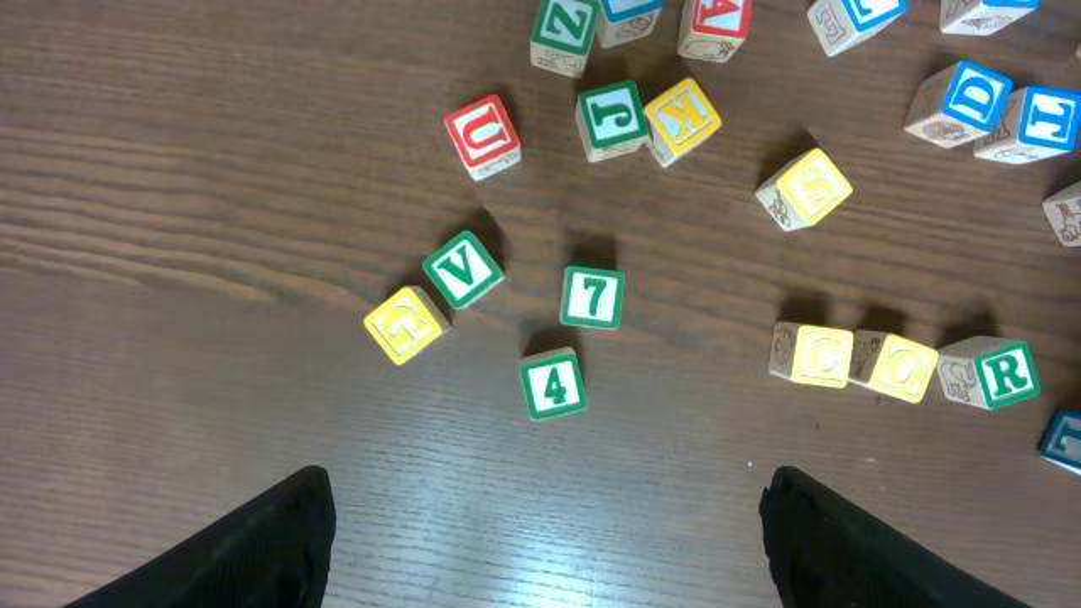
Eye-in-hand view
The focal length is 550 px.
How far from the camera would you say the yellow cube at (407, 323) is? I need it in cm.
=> The depth is 28.0 centimeters.
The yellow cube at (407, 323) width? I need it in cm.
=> It's about 3.4 centimeters across.
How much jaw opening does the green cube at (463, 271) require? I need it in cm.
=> Probably around 3.2 centimeters.
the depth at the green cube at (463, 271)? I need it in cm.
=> Roughly 28.0 centimeters from the viewpoint.
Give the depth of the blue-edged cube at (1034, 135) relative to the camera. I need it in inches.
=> Roughly 11.1 inches from the viewpoint.
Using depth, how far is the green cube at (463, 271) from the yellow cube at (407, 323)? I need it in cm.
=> About 3.9 centimeters.
